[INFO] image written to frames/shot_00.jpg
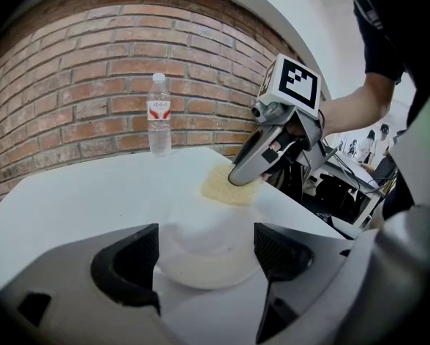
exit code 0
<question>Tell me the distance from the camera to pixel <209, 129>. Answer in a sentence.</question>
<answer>The scene depth at pixel <209, 129> is 17 inches.</answer>
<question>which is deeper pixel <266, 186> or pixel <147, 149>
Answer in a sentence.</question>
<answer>When pixel <266, 186> and pixel <147, 149> are compared by camera distance, the farther is pixel <147, 149>.</answer>
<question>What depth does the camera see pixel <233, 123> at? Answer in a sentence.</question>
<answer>The distance between the camera and pixel <233, 123> comes out to 18 inches.</answer>
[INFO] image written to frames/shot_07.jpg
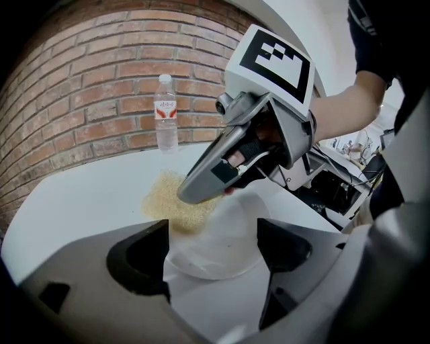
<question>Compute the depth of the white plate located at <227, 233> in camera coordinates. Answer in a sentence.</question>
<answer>The camera sees the white plate located at <227, 233> at a depth of 4 inches.</answer>
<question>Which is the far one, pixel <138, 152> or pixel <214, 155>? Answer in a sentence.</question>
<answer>Of pixel <138, 152> and pixel <214, 155>, the one with the larger depth is pixel <138, 152>.</answer>
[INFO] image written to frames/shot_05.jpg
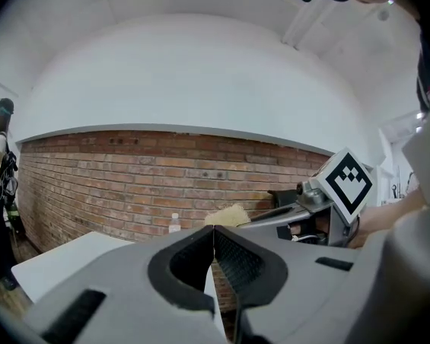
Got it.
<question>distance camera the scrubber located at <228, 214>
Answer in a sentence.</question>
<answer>The distance from the camera to the scrubber located at <228, 214> is 7 inches.</answer>
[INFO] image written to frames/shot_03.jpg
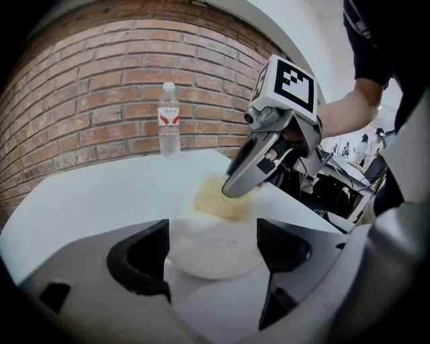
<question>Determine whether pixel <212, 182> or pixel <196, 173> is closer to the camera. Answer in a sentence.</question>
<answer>Between pixel <212, 182> and pixel <196, 173>, the one closer to the camera is pixel <212, 182>.</answer>
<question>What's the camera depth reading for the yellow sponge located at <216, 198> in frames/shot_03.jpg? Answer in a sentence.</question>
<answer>The yellow sponge located at <216, 198> in frames/shot_03.jpg sits 6 inches from the camera.</answer>
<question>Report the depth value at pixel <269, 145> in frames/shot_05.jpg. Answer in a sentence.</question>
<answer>Pixel <269, 145> in frames/shot_05.jpg appears at a camera distance of 29 inches.</answer>
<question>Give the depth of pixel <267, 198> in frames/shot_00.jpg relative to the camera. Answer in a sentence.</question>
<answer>The camera is separated from pixel <267, 198> in frames/shot_00.jpg by 7 inches.</answer>
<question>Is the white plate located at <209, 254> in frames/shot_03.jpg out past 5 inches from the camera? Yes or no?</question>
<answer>no</answer>
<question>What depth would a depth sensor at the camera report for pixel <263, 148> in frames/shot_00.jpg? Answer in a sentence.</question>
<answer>The depth of pixel <263, 148> in frames/shot_00.jpg is 5 inches.</answer>
